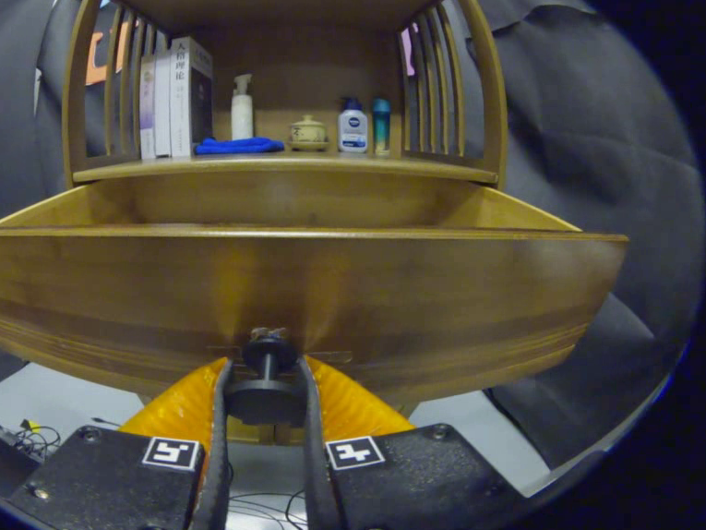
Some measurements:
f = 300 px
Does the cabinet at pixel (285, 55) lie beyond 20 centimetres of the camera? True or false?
True
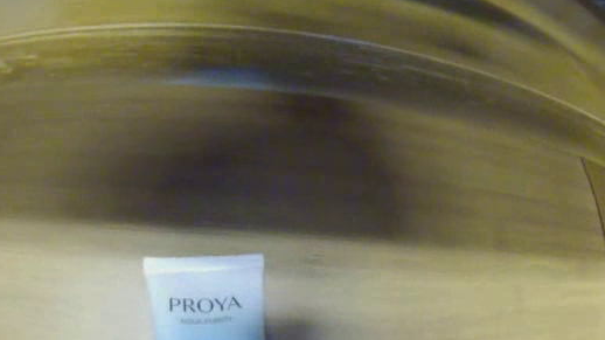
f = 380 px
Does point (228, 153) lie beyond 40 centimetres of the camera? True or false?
False
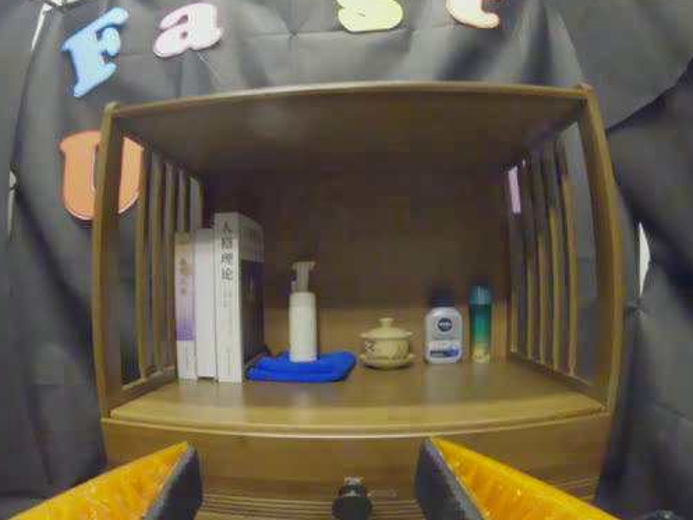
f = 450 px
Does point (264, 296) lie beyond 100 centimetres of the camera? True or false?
False
